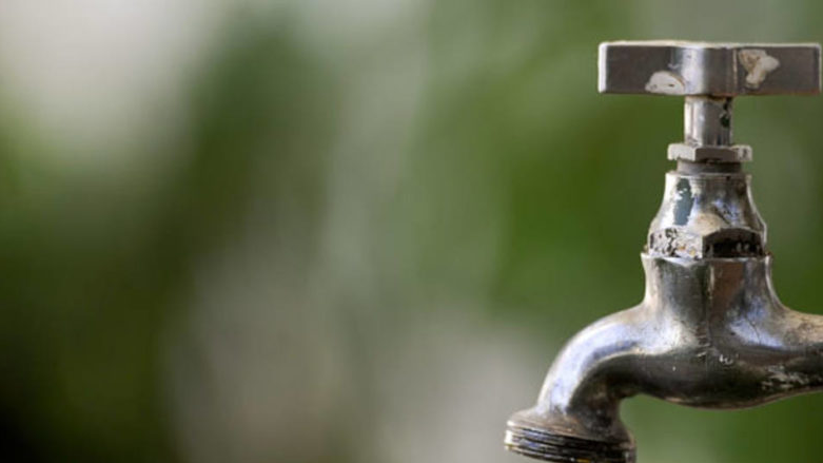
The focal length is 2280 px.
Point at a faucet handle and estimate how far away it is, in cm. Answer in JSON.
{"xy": [708, 84], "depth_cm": 49.3}
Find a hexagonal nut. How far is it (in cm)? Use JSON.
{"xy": [706, 244], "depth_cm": 50.2}
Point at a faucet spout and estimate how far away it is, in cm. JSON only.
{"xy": [712, 358], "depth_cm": 50.9}
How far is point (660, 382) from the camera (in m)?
0.514
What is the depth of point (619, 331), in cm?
51.7
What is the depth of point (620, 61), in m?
0.496
